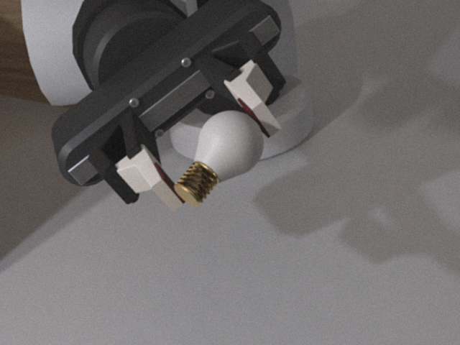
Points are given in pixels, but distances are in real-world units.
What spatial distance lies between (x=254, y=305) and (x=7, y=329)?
0.16m

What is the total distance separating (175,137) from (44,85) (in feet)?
0.54

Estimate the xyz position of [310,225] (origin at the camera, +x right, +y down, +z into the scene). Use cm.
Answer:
(5.9, 3.8, 52.5)

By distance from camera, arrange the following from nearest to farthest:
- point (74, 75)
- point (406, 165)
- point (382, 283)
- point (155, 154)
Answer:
point (155, 154) < point (382, 283) < point (74, 75) < point (406, 165)

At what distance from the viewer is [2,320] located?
481 millimetres

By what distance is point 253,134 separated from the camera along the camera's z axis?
0.30 m

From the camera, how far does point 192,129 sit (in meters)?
0.61

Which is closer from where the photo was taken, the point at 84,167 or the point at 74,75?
the point at 84,167

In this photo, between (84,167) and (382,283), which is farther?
(382,283)

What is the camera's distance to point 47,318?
1.560 ft

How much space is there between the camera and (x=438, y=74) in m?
0.72

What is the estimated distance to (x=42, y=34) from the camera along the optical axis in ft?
1.57

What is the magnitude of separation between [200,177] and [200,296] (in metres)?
0.19

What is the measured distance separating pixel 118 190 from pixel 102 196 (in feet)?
0.89

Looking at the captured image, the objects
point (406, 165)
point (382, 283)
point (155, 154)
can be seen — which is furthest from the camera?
point (406, 165)

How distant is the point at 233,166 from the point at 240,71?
56 millimetres

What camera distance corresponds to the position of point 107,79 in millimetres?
415

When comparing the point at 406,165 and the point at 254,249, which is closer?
the point at 254,249

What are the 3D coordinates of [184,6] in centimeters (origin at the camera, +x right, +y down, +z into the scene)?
(-3.0, -10.8, 47.1)

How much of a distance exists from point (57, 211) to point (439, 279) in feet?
1.01

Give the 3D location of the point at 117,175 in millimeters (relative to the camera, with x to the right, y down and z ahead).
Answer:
(-52, 2, 336)

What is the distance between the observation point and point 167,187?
1.004 ft

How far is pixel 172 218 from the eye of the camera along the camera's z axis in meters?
0.56
